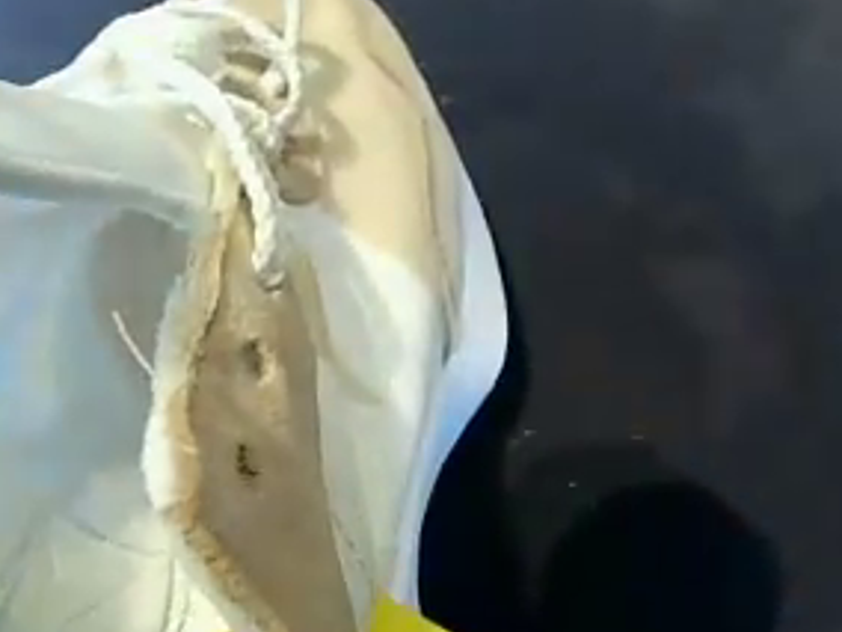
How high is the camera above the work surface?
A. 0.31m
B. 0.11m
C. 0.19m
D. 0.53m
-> C
